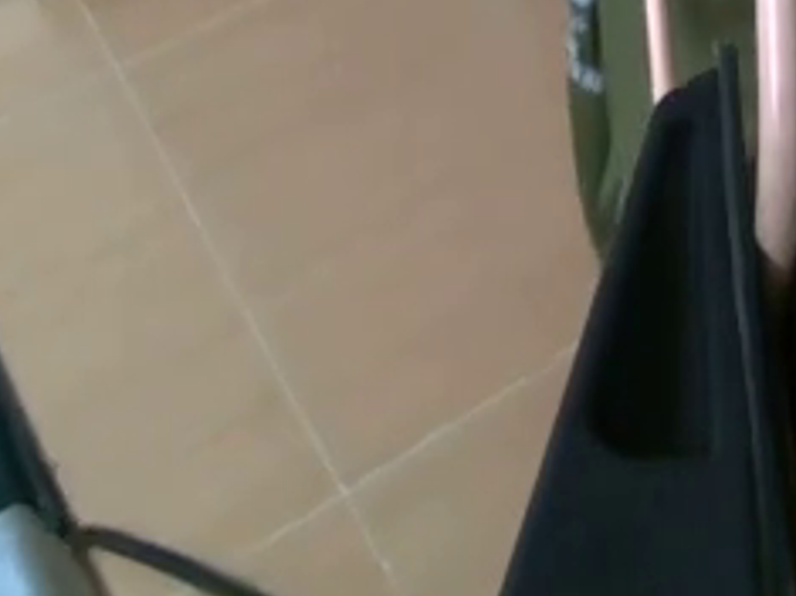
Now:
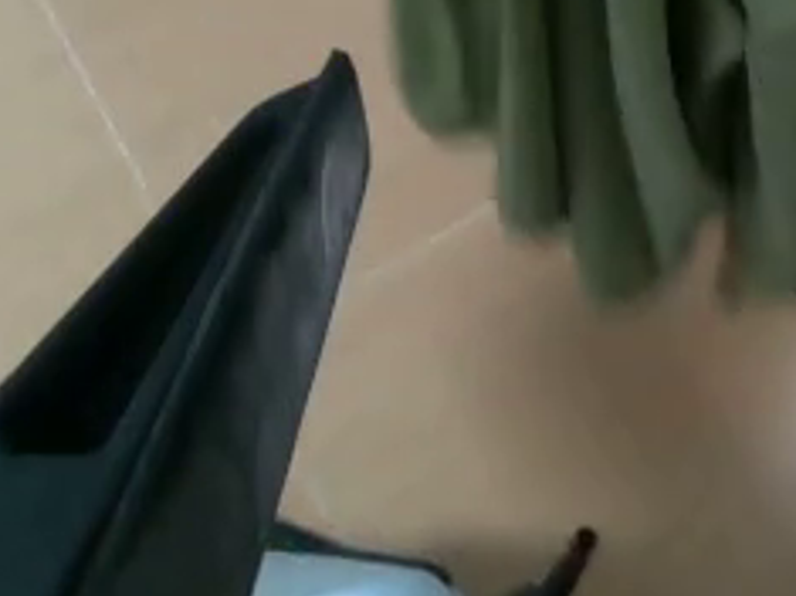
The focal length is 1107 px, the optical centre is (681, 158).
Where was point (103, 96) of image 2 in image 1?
[218, 245]
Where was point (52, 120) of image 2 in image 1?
[172, 269]
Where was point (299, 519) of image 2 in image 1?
out of view
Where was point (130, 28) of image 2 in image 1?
[243, 179]
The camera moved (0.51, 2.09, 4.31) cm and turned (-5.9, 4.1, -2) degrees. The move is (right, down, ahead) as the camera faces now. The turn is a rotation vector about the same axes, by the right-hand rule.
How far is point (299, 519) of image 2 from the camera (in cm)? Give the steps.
Match in image 1: out of view, so can't triangulate
Estimated depth ≈ 105.8 cm
